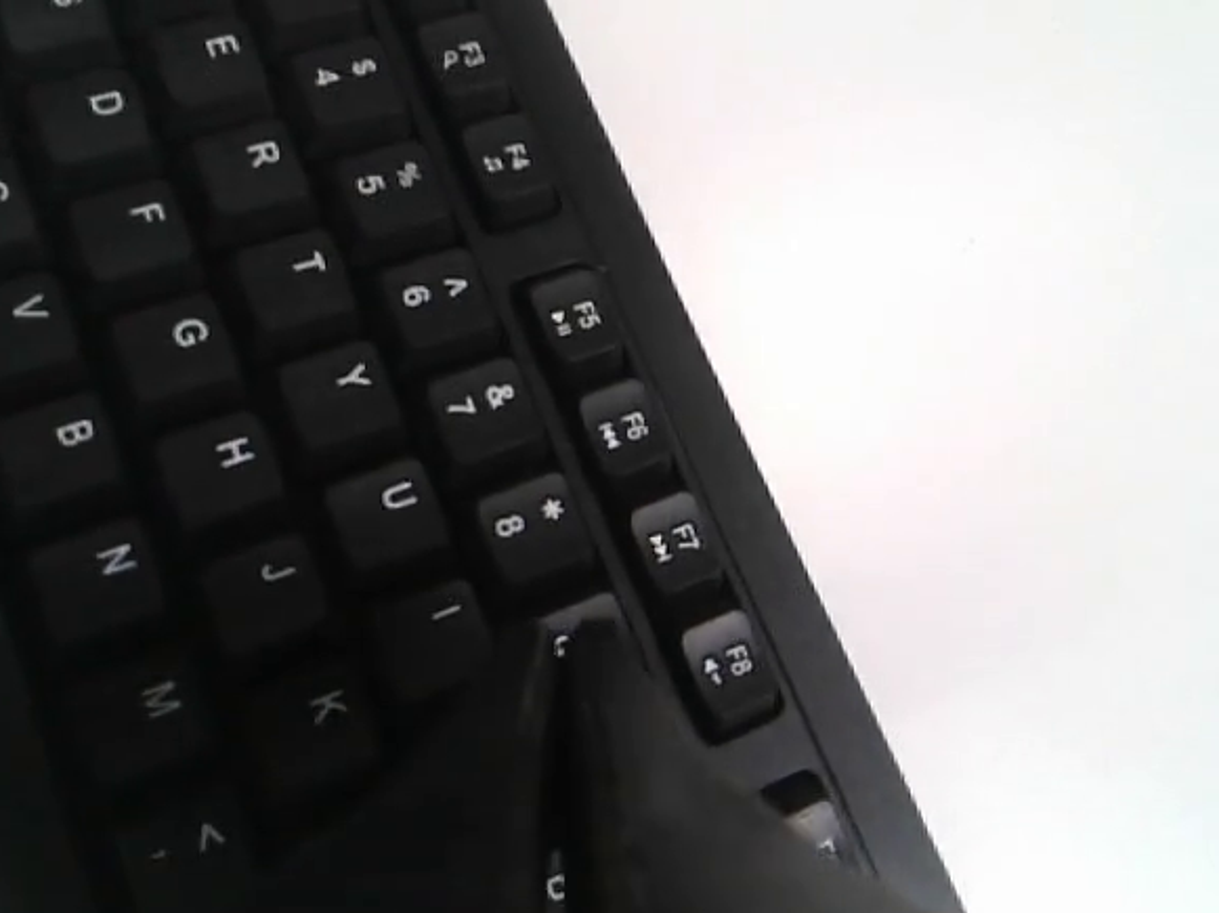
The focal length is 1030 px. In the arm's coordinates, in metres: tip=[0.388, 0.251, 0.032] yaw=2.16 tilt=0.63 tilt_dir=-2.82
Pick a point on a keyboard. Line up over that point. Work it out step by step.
Keyboard: at (292, 372)
Spot straight below the gripper: (521, 745)
Offset right in the image ≈ -0.035 m
Offset up in the image ≈ 0.052 m
Image right, in the arm's axes = (cos(yaw), sin(yaw)) = (cos(2.16), sin(2.16)) = (-0.556, 0.831)
Image up, in the arm's axes = (-sin(yaw), cos(yaw)) = (-0.831, -0.556)
Move = offset right × image right + offset up × image up = -0.035 × (-0.556, 0.831) + 0.052 × (-0.831, -0.556) = (-0.024, -0.058) m
Target = tip + move = (0.388, 0.251) + (-0.024, -0.058) = (0.364, 0.193) m
Length of the move = √((-0.024)² + (-0.058)²) = 0.063 m
Lined up to begin with (within 0.02 m)? 0.063 ≥ 0.02, so no
